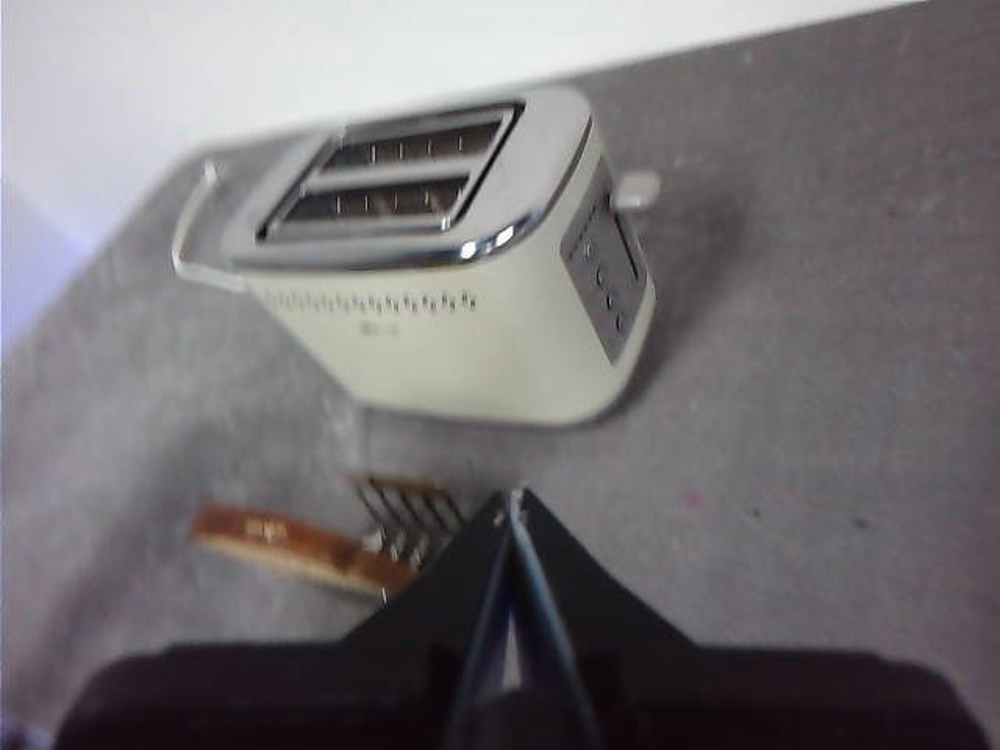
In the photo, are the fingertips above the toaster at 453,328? No.
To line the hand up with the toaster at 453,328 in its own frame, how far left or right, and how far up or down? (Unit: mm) Left 34mm, down 52mm.
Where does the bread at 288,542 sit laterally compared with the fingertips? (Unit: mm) Left 107mm.
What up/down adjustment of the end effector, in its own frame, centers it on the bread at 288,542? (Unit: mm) Down 126mm.
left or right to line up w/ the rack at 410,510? Left.
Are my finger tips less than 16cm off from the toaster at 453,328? No.
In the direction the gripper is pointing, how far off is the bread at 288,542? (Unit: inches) ~7.1in.
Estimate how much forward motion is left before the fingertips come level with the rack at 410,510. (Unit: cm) ~30.6cm.
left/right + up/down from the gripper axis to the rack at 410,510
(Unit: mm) Left 69mm, down 187mm.
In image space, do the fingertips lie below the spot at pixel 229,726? No.
